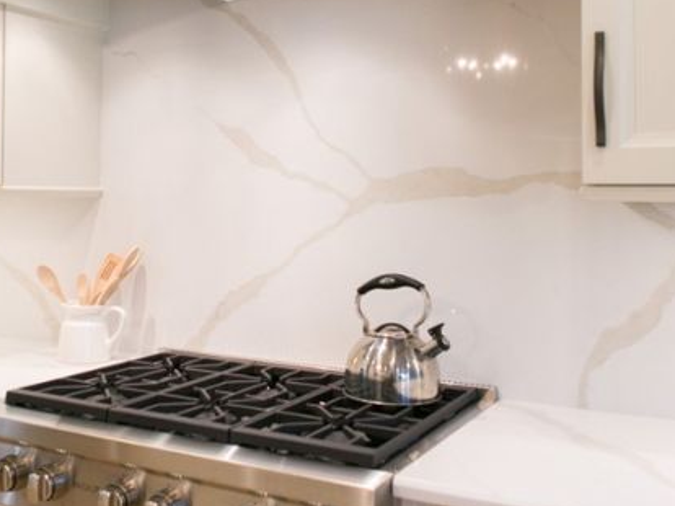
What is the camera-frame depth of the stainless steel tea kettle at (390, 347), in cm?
158.5
